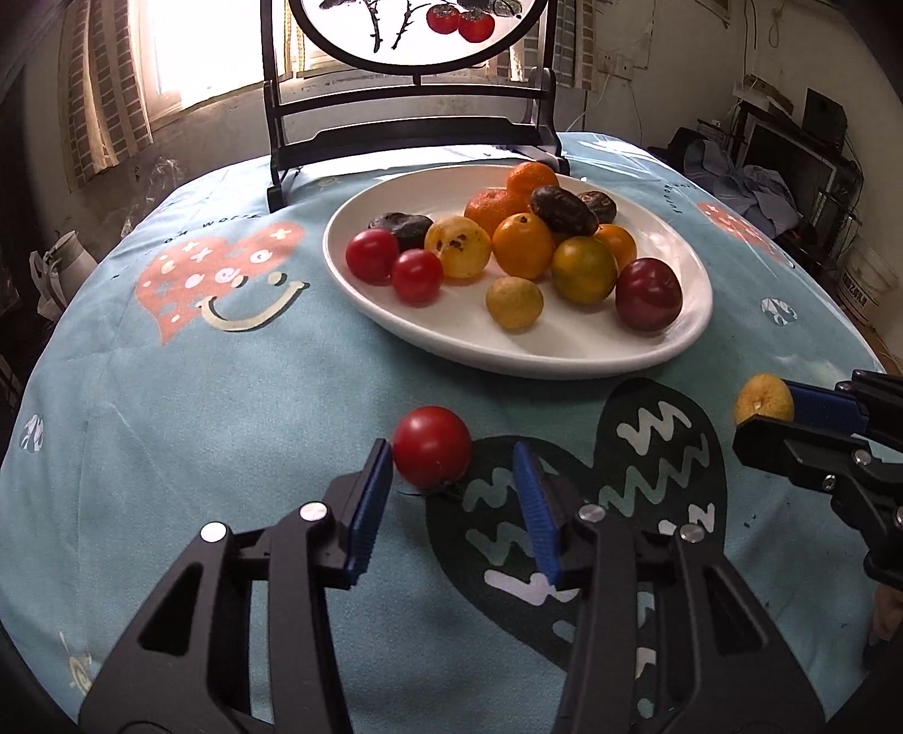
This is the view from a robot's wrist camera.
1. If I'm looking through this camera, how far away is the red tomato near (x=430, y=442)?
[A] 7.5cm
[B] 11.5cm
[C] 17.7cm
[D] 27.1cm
[B] 11.5cm
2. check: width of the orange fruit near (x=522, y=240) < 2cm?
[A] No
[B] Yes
[A] No
